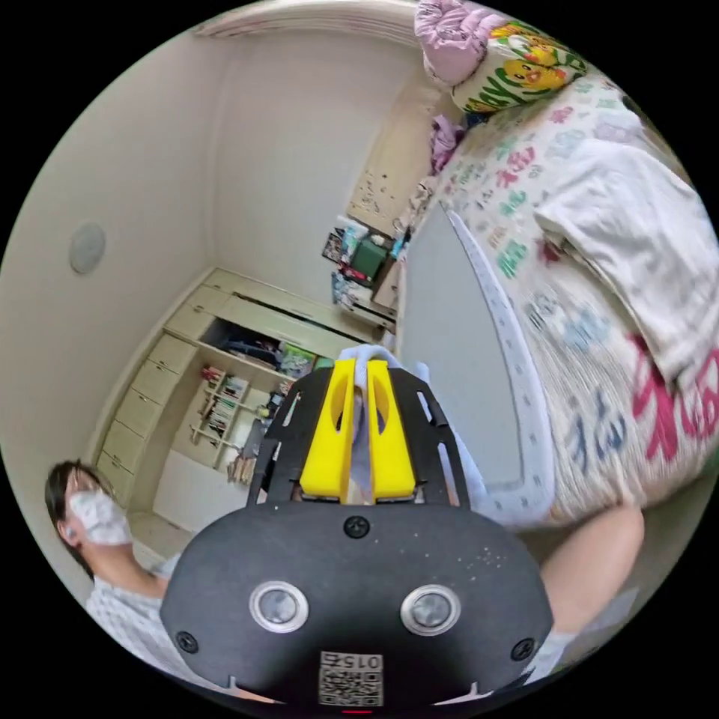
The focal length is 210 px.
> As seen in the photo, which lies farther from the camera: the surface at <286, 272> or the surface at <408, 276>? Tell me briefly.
Farther: the surface at <286, 272>
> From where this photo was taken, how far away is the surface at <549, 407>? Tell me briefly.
That's 0.3 meters.
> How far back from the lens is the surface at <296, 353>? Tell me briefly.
The depth is 2.7 meters.
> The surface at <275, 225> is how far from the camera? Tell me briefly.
Looks like 2.2 meters.
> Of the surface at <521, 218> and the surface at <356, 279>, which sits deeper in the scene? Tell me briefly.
The surface at <356, 279>, by depth.
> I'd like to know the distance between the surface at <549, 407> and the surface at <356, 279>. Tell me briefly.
Somewhere around 2.3 meters.
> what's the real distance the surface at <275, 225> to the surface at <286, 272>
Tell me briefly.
Roughly 0.7 meters.
